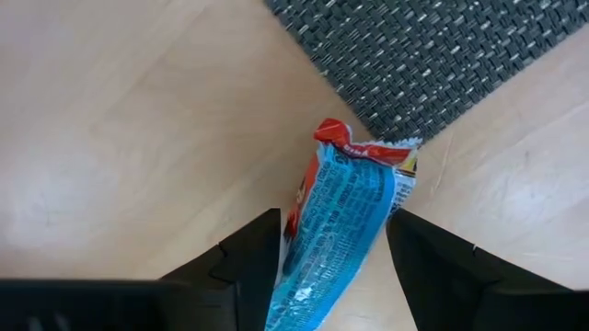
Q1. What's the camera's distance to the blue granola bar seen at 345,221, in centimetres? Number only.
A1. 9.2

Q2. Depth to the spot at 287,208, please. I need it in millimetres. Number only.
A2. 116

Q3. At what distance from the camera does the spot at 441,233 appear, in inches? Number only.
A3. 3.1

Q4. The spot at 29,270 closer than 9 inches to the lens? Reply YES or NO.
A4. YES

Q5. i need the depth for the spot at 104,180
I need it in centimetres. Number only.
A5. 10.8

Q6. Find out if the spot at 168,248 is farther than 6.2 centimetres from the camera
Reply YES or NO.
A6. YES

